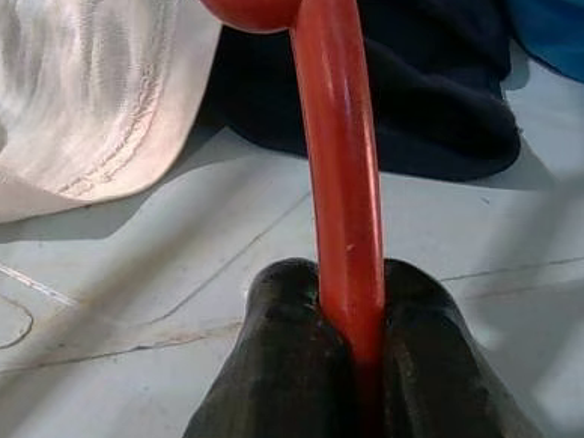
how far pixel (x=169, y=316) from pixel (x=41, y=203)
[millimeters]
56 mm.
From where this photo was taken, how far away is pixel (x=35, y=407), in millimeters?
149 mm.
Pixel (x=267, y=289) and pixel (x=336, y=276): distance, in millimeters?
11 mm.
Looking at this photo, what's the depth of pixel (x=41, y=203), in millimeters?
186 mm.
is pixel (x=169, y=316) more distant from the lens than pixel (x=340, y=74)
Yes or no?
Yes.
checking depth order, pixel (x=267, y=289) or pixel (x=182, y=109) nearer the camera?
Pixel (x=267, y=289).
Let me check the distance from pixel (x=182, y=109) to pixel (x=35, y=407). [millimeters]
98 mm.
What's the camera's distance to pixel (x=336, y=276), in millimeters?
75 mm.
